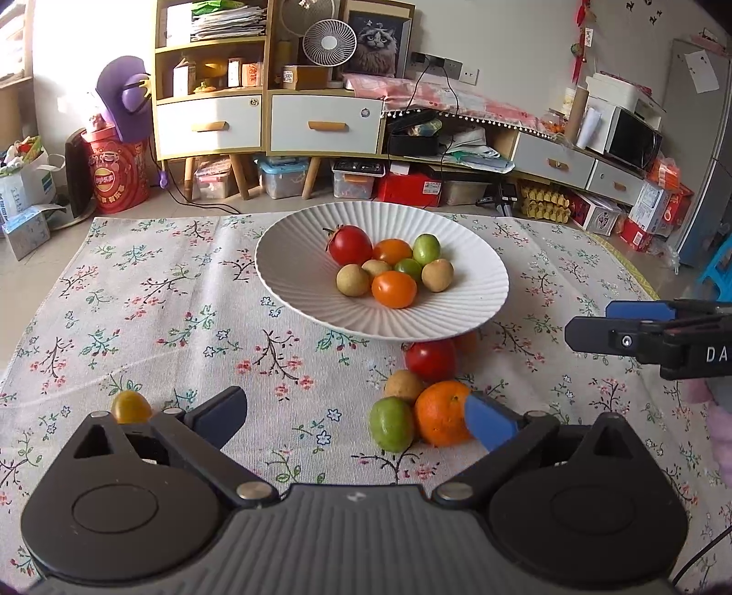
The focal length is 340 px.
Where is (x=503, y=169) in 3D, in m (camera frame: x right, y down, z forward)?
(0.552, -0.538, 1.103)

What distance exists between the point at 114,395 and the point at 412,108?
112.7 cm

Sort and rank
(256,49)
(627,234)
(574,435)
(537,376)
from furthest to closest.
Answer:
1. (627,234)
2. (256,49)
3. (537,376)
4. (574,435)

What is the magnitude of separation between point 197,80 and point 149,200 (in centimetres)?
49.1

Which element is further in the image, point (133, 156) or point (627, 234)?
point (627, 234)

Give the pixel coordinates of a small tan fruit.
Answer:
(403, 385)

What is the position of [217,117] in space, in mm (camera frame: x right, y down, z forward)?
(-436, -621, 890)

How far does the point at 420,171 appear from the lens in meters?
1.170

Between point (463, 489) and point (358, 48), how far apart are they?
138.4 centimetres

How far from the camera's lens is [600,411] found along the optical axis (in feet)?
0.724

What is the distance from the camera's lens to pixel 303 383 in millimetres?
225

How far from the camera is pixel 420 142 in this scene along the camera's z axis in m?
1.048

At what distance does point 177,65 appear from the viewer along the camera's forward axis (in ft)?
2.568

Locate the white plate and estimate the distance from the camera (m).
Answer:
[298, 284], 0.259 m

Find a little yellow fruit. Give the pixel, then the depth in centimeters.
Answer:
(131,406), 16.8 centimeters

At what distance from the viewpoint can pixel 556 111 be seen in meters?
1.169

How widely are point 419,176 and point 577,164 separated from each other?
2.476ft

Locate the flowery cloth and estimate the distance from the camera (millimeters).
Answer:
[183,321], 250 millimeters

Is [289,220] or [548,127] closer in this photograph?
[289,220]

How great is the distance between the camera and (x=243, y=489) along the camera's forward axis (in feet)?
0.198

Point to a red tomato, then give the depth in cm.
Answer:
[430,359], 22.1 cm

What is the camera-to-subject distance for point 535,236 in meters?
0.427

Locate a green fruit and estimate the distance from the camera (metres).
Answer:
(392, 424), 0.187 metres
